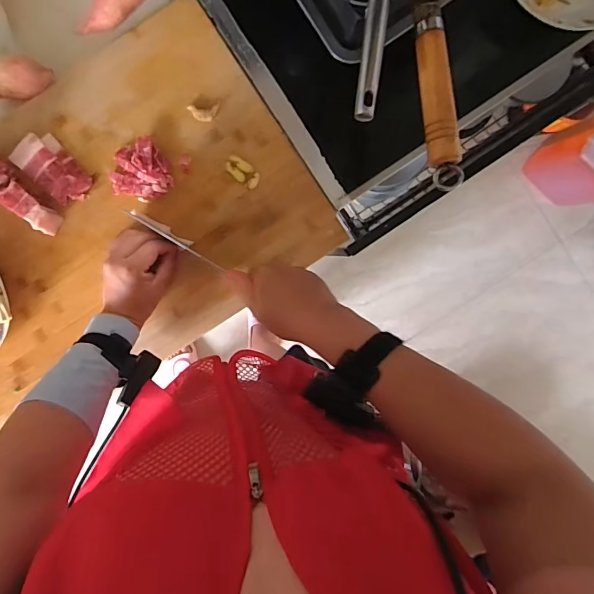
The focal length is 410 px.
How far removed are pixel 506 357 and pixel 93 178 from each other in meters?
1.366

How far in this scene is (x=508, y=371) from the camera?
144.4 cm

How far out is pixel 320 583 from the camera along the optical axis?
230mm

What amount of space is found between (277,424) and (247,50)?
472mm

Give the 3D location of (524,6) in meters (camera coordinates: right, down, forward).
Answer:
(0.284, -0.377, 0.570)

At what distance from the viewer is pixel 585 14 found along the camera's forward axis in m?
0.575

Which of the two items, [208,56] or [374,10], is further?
[208,56]

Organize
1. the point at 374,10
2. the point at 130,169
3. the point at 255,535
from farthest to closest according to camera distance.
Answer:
the point at 130,169 → the point at 374,10 → the point at 255,535

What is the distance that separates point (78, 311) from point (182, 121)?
291 mm

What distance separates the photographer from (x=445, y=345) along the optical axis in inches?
55.91

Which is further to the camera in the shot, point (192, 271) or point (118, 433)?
point (192, 271)

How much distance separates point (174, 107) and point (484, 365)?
1265mm

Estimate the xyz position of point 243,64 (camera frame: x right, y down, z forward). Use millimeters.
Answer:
(-75, -311, 528)

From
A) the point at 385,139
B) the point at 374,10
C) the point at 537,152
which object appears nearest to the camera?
the point at 374,10

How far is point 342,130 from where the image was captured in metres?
0.672

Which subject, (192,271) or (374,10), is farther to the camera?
(192,271)

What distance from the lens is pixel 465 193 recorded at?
1.361 m

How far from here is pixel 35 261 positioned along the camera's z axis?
490 mm

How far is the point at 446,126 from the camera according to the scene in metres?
0.428

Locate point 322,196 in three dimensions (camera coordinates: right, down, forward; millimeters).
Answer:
(28, -135, 549)

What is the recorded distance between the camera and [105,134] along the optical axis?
0.495 meters

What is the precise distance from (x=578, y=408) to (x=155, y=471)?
5.234 ft

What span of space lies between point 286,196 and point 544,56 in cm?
39.7
